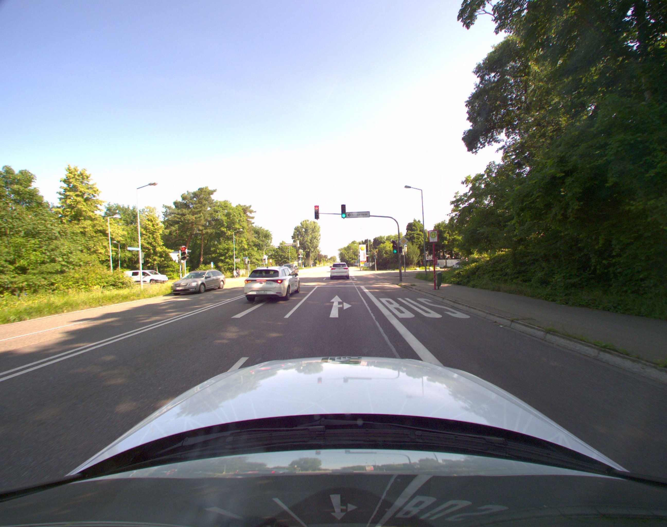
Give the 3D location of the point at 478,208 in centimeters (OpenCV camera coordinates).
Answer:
(1314, -498, 2337)

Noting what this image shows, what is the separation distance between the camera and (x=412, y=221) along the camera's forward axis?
2139 inches

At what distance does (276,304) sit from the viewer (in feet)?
31.1

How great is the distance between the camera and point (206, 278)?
16.5 m

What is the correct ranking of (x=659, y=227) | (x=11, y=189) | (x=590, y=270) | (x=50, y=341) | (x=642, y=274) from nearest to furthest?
(x=50, y=341) → (x=659, y=227) → (x=642, y=274) → (x=590, y=270) → (x=11, y=189)

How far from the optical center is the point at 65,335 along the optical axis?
19.3 feet

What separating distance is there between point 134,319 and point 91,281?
1419 centimetres

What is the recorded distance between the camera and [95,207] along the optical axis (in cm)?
2821

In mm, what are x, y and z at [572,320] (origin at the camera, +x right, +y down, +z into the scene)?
(5412, 1329, 5757)

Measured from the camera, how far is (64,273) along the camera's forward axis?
58.3ft

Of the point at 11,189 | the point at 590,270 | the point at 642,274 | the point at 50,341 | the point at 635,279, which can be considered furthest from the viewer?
the point at 11,189

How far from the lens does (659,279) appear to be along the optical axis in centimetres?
630

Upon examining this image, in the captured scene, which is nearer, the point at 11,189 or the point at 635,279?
the point at 635,279

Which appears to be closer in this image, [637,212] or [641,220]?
[641,220]

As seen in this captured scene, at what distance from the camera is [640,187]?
623cm

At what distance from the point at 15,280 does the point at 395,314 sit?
19186 mm

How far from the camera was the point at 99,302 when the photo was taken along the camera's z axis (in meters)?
11.7

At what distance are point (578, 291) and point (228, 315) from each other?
36.3 ft

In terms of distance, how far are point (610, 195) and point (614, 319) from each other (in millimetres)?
4517

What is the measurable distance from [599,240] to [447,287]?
7085mm

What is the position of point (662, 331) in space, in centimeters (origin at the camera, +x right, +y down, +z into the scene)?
(619, 131, 476)

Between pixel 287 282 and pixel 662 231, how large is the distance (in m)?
11.2

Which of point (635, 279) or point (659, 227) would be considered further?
point (635, 279)
